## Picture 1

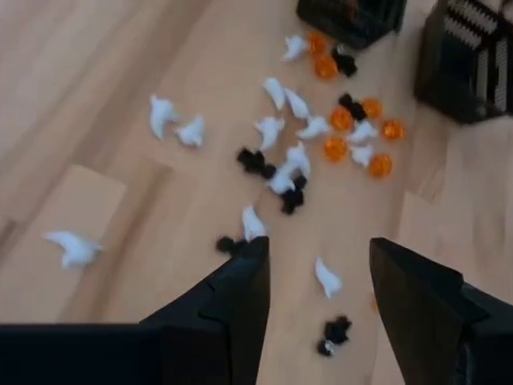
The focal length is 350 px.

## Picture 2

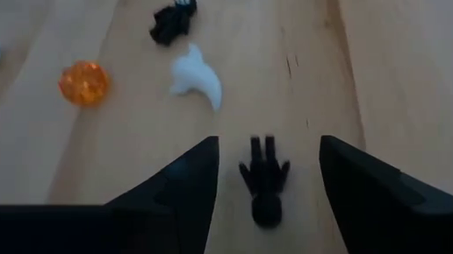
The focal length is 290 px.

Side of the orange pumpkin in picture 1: right.
